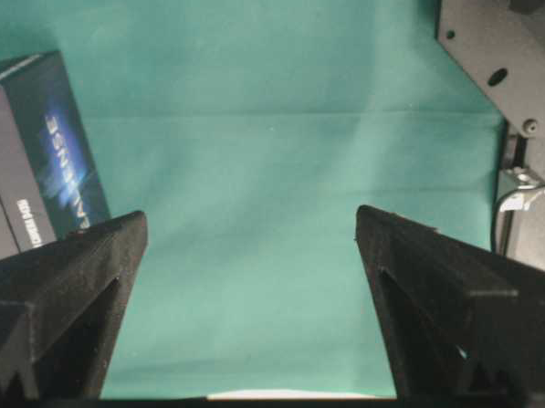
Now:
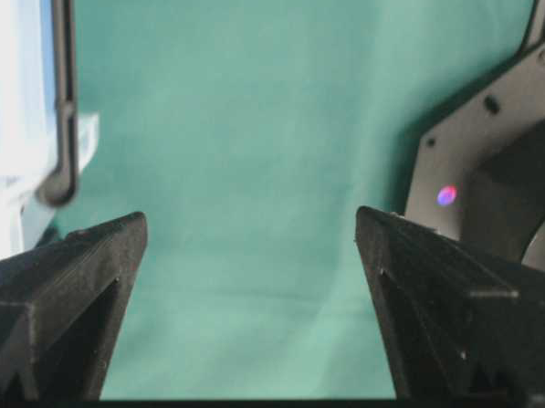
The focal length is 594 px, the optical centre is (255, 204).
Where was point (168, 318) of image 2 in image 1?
[192, 148]
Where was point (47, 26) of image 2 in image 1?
out of view
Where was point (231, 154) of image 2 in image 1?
out of view
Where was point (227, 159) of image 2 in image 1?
out of view
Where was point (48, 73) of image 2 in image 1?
out of view
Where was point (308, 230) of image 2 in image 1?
[335, 23]
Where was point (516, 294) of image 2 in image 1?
on the gripper
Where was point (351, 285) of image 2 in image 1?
[389, 88]
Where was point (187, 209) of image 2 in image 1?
[199, 10]
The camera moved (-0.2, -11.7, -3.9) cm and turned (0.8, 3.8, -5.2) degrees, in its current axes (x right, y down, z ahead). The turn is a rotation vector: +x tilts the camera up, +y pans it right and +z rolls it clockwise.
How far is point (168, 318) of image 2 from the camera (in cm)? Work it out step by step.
In image 1: (192, 148)
Lens distortion: small
Corrected for the turn = (192, 148) rotated by (-0.8, -3.8, 5.2) degrees = (157, 149)
Parallax in y = 149 − 318 = -169 px
Pixels from centre = 149 − 204 = -55 px
Depth = (focal length × move down − pixels from centre × move ahead) ÷ parallax = (594 × (-11.7) − (-55) × (-3.9)) ÷ (-169) = (-6949.8 − 214.5) ÷ (-169) = -7164.3 ÷ (-169) = 42.4 cm
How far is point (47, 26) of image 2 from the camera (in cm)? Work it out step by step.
In image 1: out of view, so can't triangulate
Depth ≈ 23.4 cm
